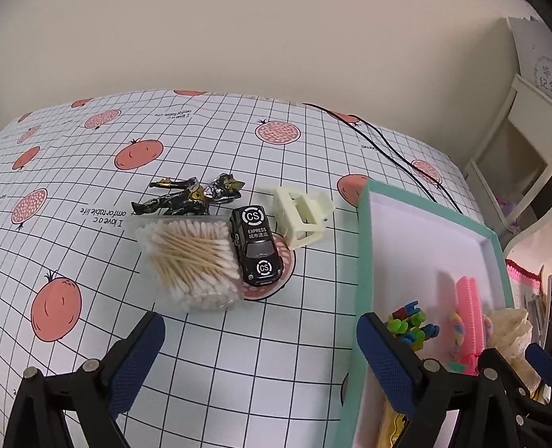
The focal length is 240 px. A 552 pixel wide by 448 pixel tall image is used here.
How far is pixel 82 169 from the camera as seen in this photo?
0.805ft

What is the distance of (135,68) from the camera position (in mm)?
393

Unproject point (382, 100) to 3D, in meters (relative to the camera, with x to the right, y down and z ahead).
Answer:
(0.218, -0.256, 0.418)

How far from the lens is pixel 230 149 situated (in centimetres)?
29.4

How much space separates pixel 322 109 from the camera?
1.325 ft

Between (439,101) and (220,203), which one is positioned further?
(439,101)

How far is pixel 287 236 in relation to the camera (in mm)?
205

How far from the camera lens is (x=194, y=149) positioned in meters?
0.286

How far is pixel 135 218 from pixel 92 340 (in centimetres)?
10.7

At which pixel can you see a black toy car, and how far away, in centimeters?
(256, 250), 18.3 centimeters

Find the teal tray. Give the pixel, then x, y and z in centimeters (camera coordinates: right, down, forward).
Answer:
(364,259), at (7.7, 3.0, 20.0)

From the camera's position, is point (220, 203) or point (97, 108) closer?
point (220, 203)

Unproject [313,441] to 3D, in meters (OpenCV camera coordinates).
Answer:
(0.030, 0.150, 0.118)

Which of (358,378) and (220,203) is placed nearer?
(358,378)

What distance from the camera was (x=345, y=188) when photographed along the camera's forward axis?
27.9 centimetres

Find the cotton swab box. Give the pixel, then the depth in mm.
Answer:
(191, 262), 164 mm

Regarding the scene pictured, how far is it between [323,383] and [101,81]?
70.5 centimetres

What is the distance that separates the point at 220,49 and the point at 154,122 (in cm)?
20.7

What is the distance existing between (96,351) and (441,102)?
658 mm

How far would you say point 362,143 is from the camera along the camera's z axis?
0.355 metres
